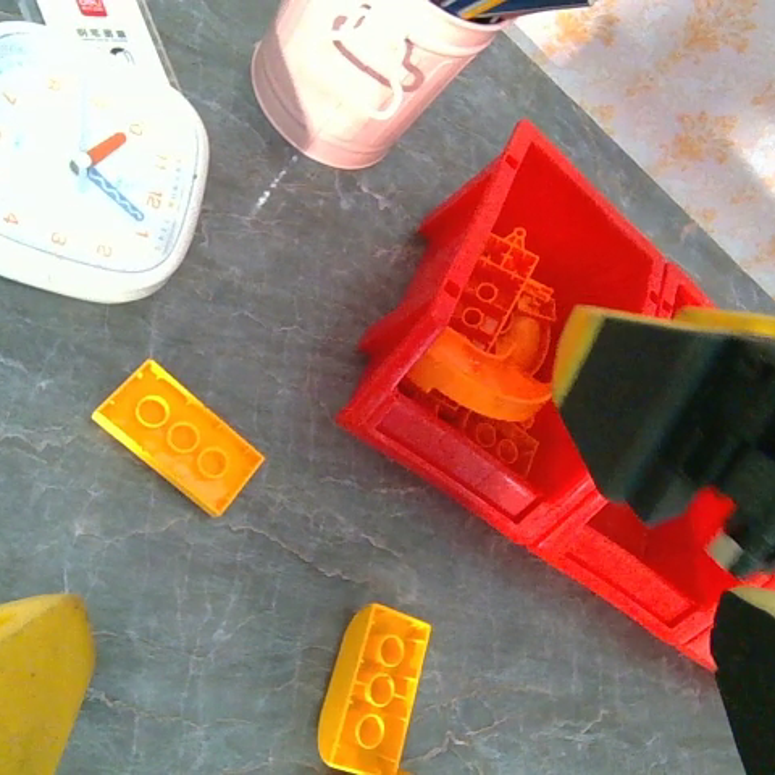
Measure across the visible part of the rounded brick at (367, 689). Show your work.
Real size ≈ 3.8 cm
Endpoints: (328, 683), (415, 697)
Size in pixels = √((415 - 328)² + (697 - 683)²) = 88 px
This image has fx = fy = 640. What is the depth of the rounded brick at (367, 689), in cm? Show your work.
Depth = focal length × real size / size in pixels = 640 × 3.8 / 88 = 27.6 cm
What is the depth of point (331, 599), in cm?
28.7
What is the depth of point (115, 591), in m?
0.242
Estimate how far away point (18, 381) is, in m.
0.244
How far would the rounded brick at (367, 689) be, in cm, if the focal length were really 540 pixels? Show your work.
Depth = focal length × real size / size in pixels = 540 × 3.8 / 88 = 23.3 cm
